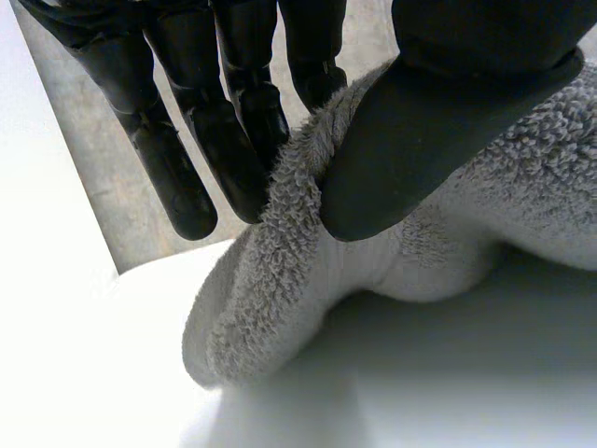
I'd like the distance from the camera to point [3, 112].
45.1 centimeters or so.
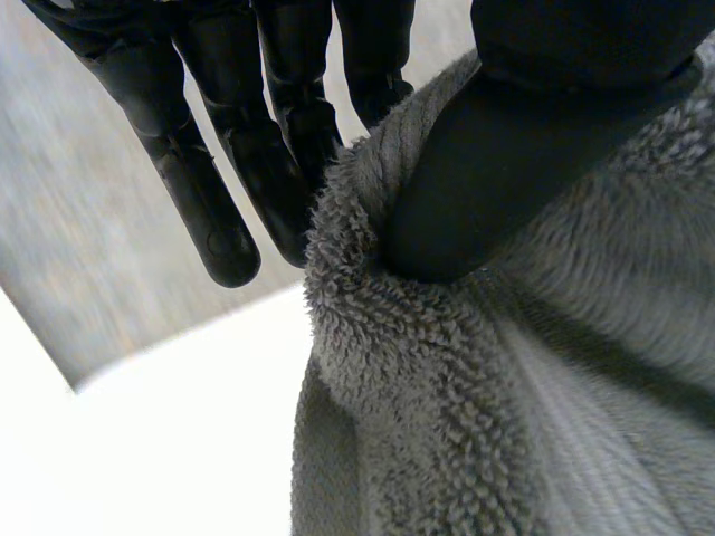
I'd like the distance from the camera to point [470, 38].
64.2 centimeters or so.
